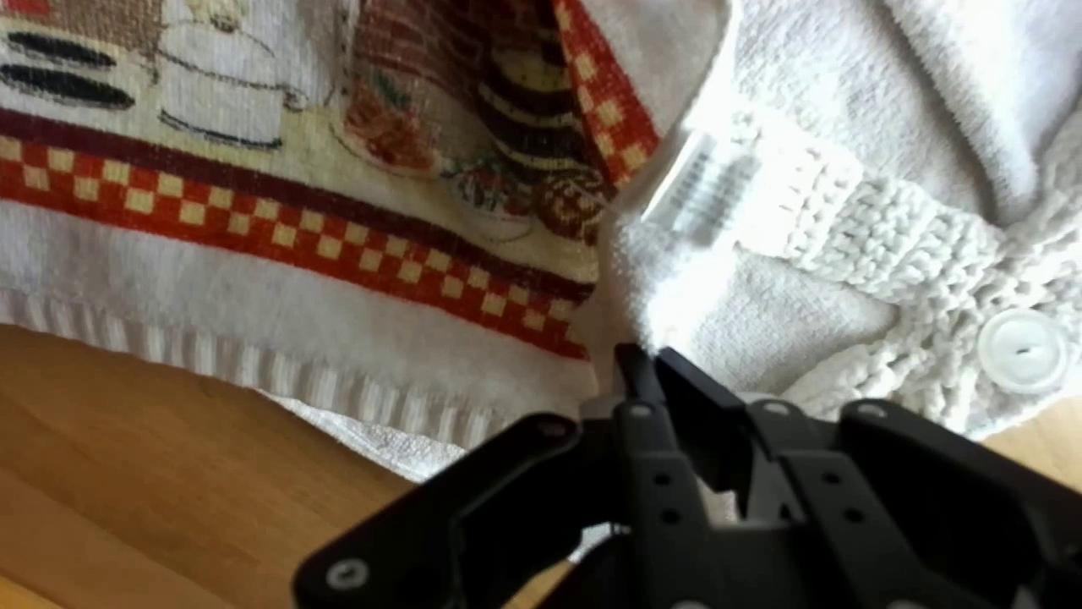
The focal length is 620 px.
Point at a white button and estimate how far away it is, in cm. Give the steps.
Position in the image: (1024, 337)
Opposite edges: (1023, 309), (1023, 392)
Size in the image = 392 - 309 = 83 px
Real size: about 3.4 cm
Distance = focal length * real size / size in the image = 620 * 3.4 / 83 = 25.4 cm
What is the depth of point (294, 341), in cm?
21.2
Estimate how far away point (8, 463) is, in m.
0.226
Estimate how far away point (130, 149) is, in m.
0.191
